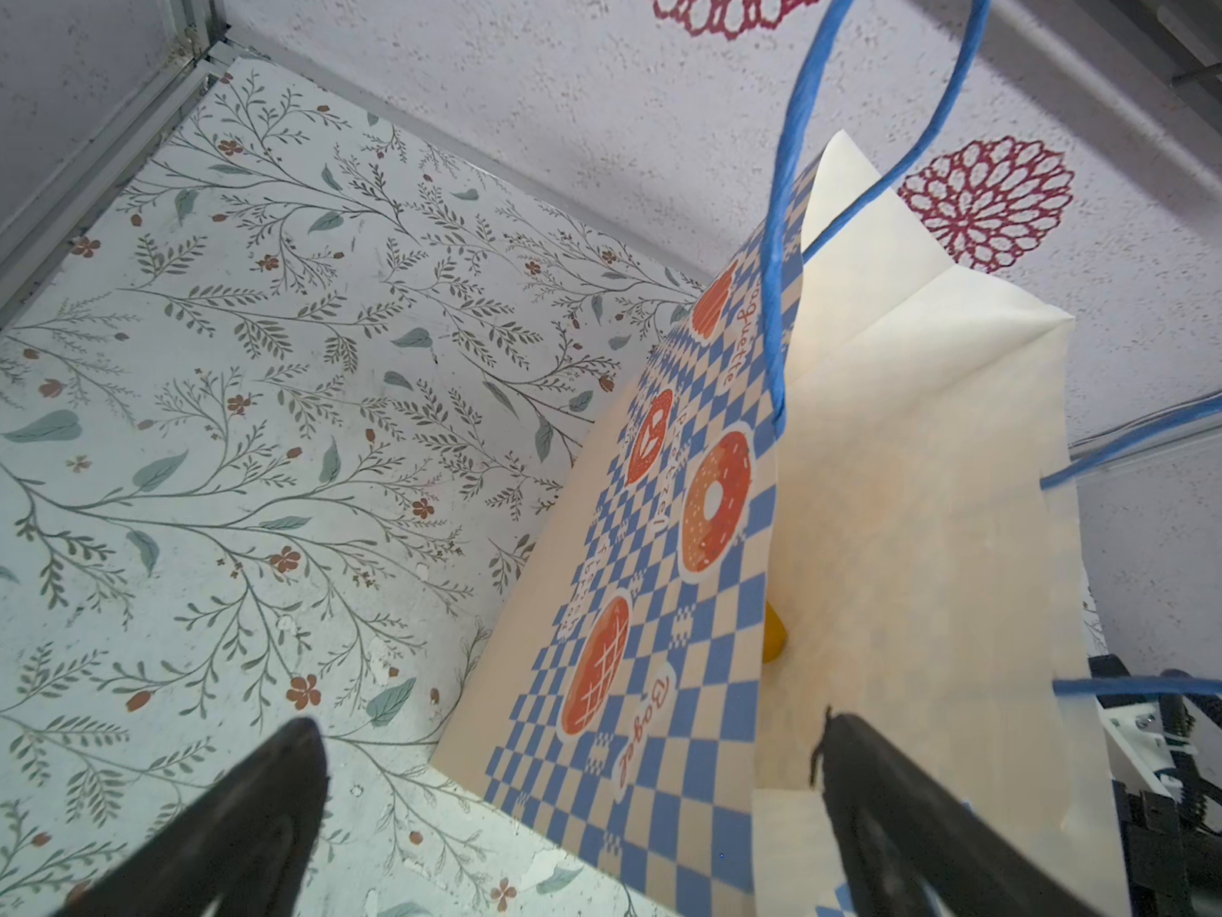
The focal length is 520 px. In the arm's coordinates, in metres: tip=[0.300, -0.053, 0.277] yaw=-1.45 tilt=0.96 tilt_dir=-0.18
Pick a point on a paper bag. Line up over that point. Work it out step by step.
Paper bag: at (626, 726)
Where the gripper would land: (408, 722)
Gap right in the image ~ 0.031 m
Gap up in the image ~ 0.002 m
Image right, in the arm's axes = (cos(yaw), sin(yaw)) = (cos(-1.45), sin(-1.45)) = (0.121, -0.993)
Image up, in the arm's axes = (-sin(yaw), cos(yaw)) = (0.993, 0.121)
Move = gap right * image right + gap up * image up = 0.031 * (0.121, -0.993) + 0.002 * (0.993, 0.121) = (0.006, -0.031) m
New position = tip + move = (0.300, -0.053) + (0.006, -0.031) = (0.306, -0.084) m
Length of the move = sqrt(0.006**2 + (-0.031)**2) = 0.032 m
Lined up before the move (within 0.02 m)? 0.032 >= 0.02, so no
